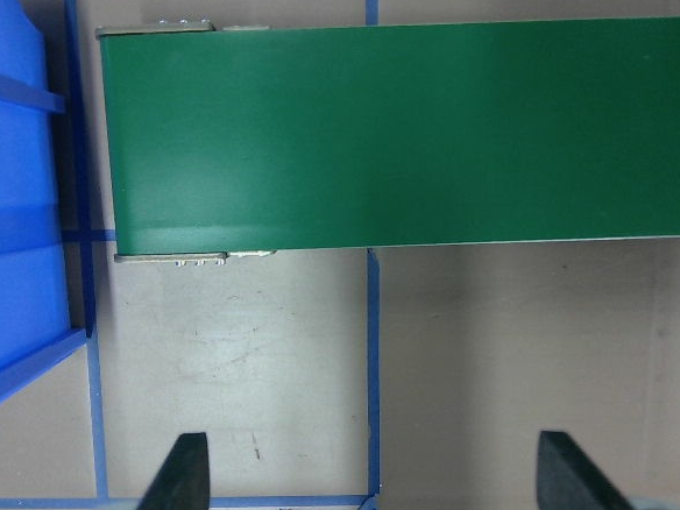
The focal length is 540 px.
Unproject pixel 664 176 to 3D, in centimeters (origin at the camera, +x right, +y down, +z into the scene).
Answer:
(22.7, -5.5, 37.8)

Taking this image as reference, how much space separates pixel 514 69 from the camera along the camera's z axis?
36.9cm

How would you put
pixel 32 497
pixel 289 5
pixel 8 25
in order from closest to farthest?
pixel 8 25 → pixel 289 5 → pixel 32 497

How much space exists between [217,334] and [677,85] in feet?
1.29

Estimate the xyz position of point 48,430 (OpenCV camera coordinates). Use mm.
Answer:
(-254, 153, 469)

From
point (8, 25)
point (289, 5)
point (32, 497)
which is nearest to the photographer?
point (8, 25)

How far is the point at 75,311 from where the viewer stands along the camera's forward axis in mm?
455

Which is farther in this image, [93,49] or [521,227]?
[93,49]

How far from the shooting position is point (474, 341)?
46.2 centimetres

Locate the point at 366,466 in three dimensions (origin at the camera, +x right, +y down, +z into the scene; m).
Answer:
(0.023, 0.185, 0.476)

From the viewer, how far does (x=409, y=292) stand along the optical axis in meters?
0.46

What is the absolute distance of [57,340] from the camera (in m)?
0.42

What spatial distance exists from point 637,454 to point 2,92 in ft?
1.88

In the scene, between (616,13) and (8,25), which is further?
(616,13)

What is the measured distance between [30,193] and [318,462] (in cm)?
31.9

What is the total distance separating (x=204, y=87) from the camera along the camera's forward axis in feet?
1.20

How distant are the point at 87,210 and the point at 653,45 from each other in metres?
0.44

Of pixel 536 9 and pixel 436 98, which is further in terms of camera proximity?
pixel 536 9

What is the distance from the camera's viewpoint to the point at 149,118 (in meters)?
0.37

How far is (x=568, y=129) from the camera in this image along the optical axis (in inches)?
14.74

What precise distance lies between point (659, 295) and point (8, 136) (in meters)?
0.52

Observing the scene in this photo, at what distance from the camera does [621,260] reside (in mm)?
454

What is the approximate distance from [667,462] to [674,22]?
364 mm
